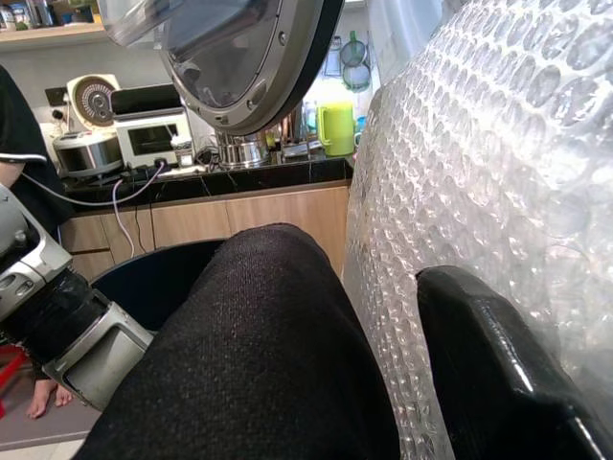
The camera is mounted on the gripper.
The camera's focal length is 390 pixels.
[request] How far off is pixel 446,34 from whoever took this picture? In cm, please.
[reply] 13.7 cm.
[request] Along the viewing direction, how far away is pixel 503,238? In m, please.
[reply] 0.089 m.
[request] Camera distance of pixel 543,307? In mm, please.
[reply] 77 mm.
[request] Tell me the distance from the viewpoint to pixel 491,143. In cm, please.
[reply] 9.8 cm.
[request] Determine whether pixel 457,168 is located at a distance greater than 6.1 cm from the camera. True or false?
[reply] True.
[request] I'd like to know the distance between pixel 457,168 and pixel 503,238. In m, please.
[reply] 0.032 m.
